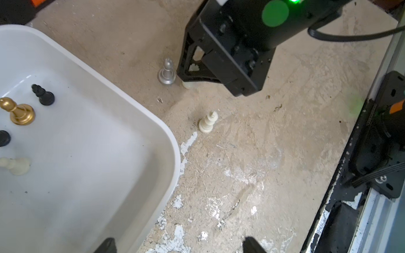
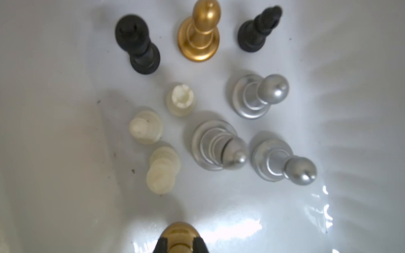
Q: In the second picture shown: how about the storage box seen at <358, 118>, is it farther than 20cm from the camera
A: No
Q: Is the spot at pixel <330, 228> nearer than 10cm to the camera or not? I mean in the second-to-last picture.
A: No
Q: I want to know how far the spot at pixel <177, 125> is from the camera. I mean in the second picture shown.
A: 12.5cm
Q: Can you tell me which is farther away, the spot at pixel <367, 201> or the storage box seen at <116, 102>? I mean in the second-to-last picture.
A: The spot at pixel <367, 201>
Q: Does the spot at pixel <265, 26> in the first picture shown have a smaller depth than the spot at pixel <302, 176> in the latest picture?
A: No
